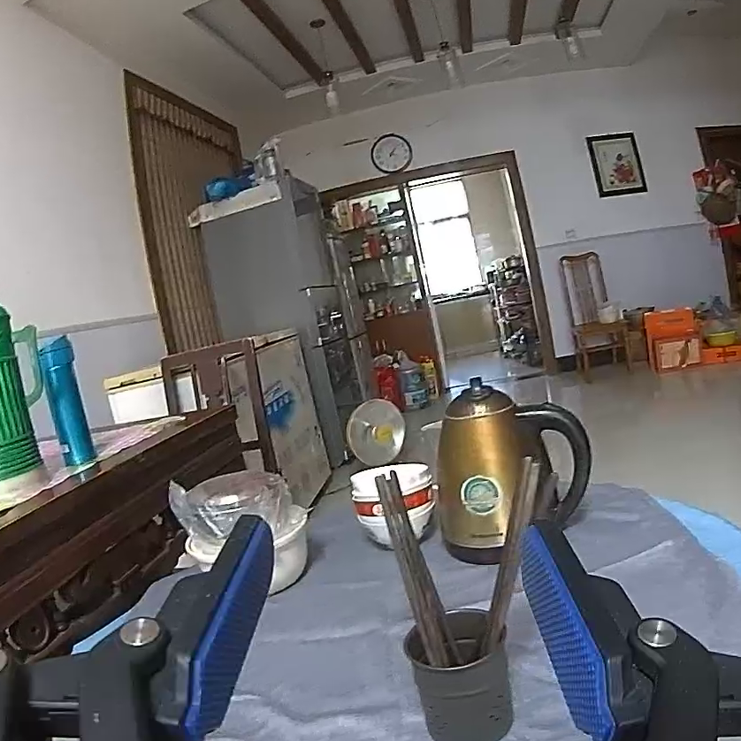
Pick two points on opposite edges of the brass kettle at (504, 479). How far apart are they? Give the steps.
True size ≈ 22.0 cm
Edges: (475, 562), (531, 406)
Apparent size = √((531 − 475)² + (562 − 406)²) = 166 px
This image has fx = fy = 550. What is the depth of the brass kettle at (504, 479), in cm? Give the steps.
Distance = focal length × true size ÷ apparent size = 550 × 22.0 ÷ 166 = 72.9 cm
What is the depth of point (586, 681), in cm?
8.1
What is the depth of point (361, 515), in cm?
77.4
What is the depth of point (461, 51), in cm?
366.7
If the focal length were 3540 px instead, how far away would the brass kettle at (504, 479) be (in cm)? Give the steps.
Distance = focal length × true size ÷ apparent size = 3540 × 22.0 ÷ 166 = 469.2 cm
